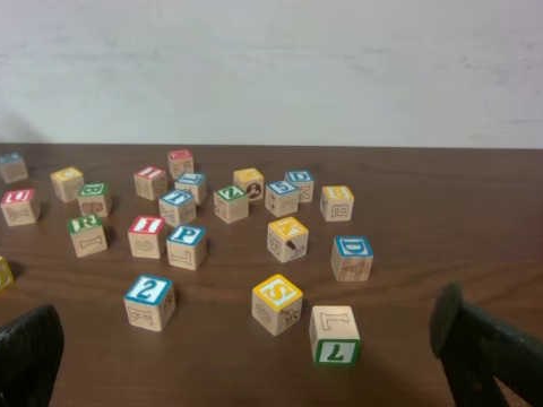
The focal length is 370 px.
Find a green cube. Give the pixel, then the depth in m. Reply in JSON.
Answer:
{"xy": [335, 337], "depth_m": 0.255}

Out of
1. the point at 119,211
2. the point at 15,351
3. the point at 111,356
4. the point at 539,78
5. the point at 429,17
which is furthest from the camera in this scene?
the point at 539,78

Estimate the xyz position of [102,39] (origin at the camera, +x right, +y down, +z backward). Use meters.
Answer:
(-0.247, -0.240, -0.514)

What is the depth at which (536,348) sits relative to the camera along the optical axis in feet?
0.231

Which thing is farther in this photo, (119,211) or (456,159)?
(456,159)

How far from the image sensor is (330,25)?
522 millimetres

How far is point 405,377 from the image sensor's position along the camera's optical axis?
26.4cm

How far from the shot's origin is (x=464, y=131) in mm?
620

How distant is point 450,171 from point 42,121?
0.642 meters

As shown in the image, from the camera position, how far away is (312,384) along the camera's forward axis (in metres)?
0.255

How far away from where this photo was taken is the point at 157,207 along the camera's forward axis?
1.435ft

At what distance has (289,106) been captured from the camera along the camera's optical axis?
0.582 m

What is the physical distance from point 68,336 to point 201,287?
0.373 ft

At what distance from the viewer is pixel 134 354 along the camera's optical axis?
26.8cm

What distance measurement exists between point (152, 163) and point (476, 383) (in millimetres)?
520

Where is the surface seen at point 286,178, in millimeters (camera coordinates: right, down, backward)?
(17, -31, -448)

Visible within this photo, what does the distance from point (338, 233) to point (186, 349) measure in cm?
20.7

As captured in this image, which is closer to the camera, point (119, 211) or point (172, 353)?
point (172, 353)
